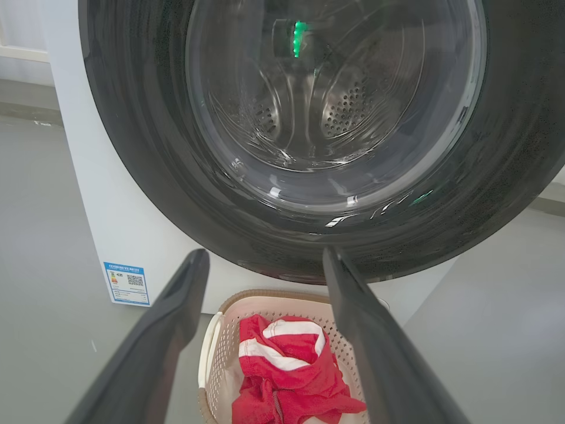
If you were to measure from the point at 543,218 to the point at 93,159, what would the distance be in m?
1.944

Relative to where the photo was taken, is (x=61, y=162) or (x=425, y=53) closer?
(x=425, y=53)

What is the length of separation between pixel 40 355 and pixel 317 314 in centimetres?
47.0

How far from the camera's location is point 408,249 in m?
0.412

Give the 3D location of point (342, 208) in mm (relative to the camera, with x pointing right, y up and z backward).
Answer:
(89, 5, -427)

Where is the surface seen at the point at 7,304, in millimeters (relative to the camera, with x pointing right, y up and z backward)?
(-496, -167, -477)

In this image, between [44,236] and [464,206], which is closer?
[464,206]

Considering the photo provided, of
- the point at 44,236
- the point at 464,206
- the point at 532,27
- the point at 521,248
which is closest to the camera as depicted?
the point at 532,27

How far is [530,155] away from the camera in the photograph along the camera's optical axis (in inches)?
12.78

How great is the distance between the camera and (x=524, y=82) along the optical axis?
300 millimetres

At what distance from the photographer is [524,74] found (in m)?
0.297

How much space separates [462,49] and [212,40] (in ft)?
0.895

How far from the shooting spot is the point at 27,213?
638 mm

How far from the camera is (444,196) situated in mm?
385

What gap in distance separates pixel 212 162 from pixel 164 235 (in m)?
0.148

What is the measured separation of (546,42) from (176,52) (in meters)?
0.365

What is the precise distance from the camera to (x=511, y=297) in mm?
896

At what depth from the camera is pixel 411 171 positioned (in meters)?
0.396

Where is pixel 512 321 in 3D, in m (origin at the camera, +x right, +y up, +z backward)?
(0.676, -0.322, -0.810)

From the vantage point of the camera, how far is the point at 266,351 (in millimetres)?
402

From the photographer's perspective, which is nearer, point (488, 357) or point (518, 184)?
point (518, 184)

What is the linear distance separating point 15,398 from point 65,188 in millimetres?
526

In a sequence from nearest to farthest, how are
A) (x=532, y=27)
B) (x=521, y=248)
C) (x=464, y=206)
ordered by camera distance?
(x=532, y=27) → (x=464, y=206) → (x=521, y=248)
